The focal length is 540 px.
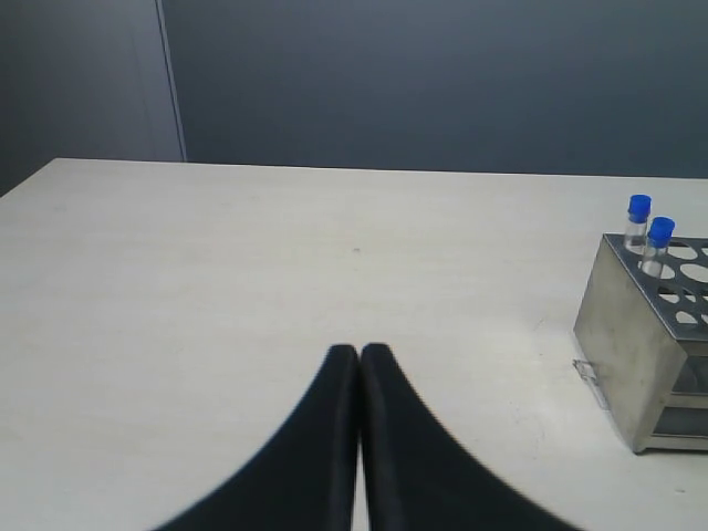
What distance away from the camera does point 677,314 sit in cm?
32.3

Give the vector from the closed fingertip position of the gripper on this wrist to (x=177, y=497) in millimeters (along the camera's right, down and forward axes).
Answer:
(-100, 112, 189)

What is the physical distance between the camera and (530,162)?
996 mm

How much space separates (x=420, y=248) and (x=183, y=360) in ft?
0.84

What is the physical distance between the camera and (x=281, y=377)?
39.2cm

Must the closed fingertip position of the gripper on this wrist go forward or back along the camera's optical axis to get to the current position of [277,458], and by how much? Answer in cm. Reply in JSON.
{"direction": "back", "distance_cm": 4.6}

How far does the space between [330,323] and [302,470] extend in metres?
0.38

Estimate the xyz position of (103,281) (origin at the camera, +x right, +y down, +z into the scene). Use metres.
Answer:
(-0.224, 0.037, 0.494)

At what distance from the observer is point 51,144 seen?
3.247 ft

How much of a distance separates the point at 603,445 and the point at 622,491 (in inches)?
1.32

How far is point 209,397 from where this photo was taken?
0.37 m

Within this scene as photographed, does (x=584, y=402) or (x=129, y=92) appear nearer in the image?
(x=584, y=402)

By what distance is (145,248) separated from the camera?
0.55 m

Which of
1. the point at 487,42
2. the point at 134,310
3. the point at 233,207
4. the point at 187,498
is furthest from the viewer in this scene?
the point at 487,42

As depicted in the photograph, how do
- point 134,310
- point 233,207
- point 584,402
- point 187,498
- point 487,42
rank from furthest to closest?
point 487,42, point 233,207, point 134,310, point 584,402, point 187,498

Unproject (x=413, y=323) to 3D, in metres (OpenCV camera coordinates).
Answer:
(0.050, 0.068, 0.448)

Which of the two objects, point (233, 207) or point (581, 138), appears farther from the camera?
point (581, 138)

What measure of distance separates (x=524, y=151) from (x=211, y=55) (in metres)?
0.57

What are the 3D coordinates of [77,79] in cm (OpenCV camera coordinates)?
(-46.1, -27.3, 92.6)

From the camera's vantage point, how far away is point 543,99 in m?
0.94

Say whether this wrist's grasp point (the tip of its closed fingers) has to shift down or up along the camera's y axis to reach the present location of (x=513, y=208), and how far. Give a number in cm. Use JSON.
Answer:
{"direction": "up", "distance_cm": 6.9}

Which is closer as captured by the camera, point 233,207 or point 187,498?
point 187,498

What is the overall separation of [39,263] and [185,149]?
52.9cm

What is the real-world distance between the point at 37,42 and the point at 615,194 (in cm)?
90.8

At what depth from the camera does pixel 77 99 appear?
0.95m

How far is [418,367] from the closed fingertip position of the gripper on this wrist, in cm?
29.4

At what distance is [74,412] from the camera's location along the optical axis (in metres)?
0.36
